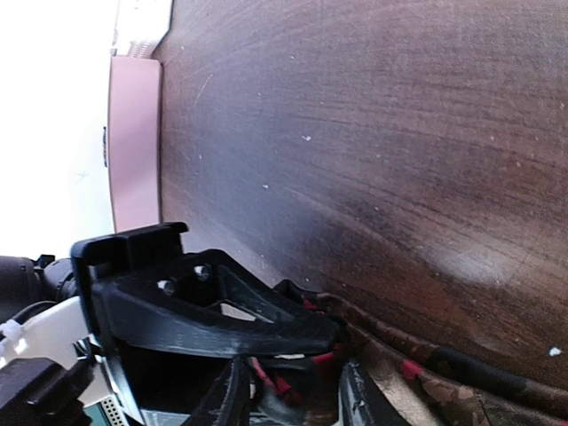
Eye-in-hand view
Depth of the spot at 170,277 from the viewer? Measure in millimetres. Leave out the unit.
111
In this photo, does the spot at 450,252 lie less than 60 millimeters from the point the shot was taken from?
No
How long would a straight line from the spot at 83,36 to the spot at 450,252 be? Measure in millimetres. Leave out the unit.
725
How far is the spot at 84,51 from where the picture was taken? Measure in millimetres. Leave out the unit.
476
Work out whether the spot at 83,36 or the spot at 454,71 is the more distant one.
spot at 83,36
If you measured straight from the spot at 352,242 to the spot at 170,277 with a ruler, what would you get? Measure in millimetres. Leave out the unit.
75
